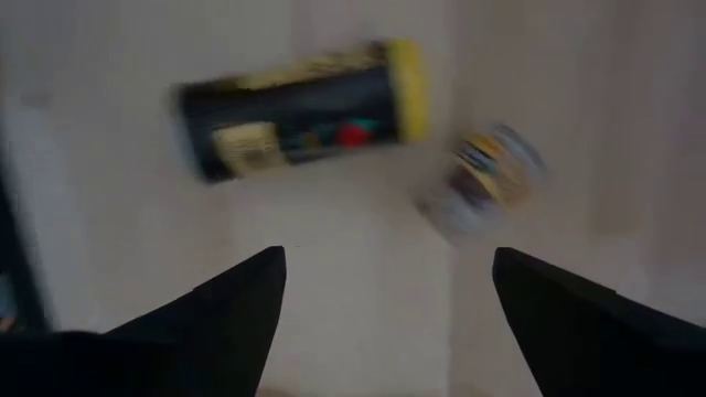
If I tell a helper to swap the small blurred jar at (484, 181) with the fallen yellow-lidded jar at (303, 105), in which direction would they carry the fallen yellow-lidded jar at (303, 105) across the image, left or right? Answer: Right.
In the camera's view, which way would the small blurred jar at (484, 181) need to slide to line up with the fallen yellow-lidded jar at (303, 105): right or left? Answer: Left.
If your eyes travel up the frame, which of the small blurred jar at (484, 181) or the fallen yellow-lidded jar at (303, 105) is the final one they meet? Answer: The fallen yellow-lidded jar.
